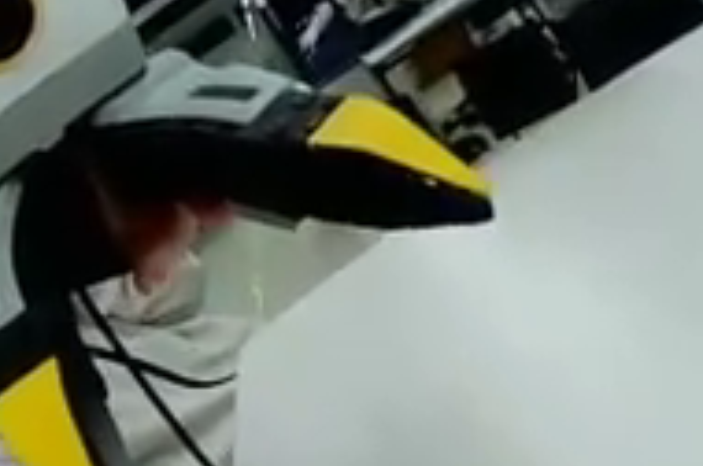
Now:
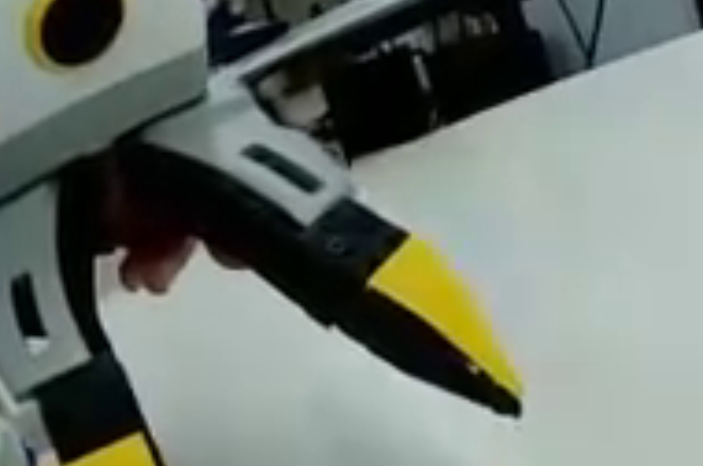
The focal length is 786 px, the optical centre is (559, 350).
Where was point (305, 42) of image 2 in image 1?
[453, 10]
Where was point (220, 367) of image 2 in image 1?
[450, 376]
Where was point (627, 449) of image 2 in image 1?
out of view
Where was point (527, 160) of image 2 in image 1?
out of view
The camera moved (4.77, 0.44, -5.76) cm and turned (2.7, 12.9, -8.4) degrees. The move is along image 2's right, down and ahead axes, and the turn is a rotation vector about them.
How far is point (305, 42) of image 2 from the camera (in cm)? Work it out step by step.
In image 1: (453, 10)
Lens distortion: too large to triangulate
Depth ≈ 65.4 cm
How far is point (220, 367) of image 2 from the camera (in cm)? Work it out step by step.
In image 1: (450, 376)
Lens distortion: too large to triangulate
Depth ≈ 34.2 cm
